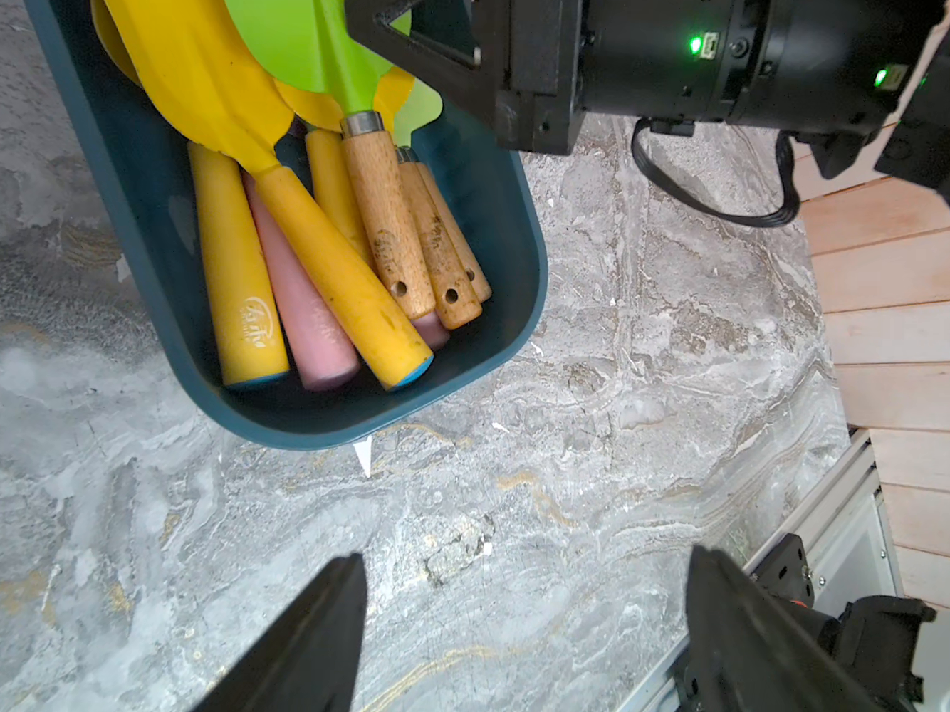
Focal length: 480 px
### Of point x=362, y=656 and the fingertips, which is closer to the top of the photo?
The fingertips.

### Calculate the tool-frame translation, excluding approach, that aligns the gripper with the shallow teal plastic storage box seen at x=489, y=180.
0.7 inches left, then 1.1 inches up.

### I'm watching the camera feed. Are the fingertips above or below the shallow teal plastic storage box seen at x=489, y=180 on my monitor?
Below.

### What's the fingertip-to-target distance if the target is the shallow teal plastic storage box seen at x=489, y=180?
Roughly 7.3 inches.

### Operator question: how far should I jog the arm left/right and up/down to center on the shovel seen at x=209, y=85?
4.8 inches left, then 2.9 inches up.

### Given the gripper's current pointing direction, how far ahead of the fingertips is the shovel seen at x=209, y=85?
Roughly 5.3 inches.

